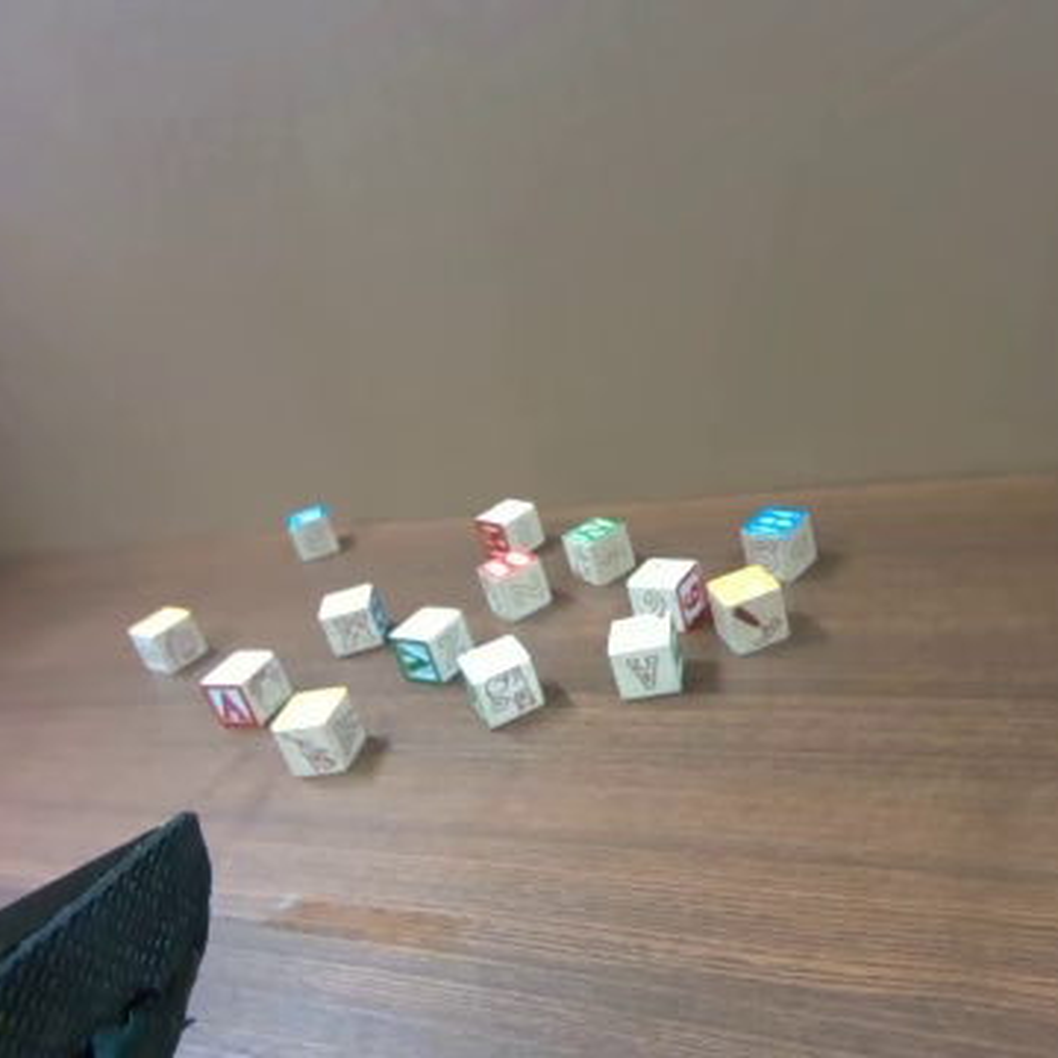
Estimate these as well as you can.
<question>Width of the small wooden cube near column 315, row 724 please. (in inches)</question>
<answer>1.5 inches</answer>
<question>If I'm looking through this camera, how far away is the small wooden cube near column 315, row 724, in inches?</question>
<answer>17.7 inches</answer>
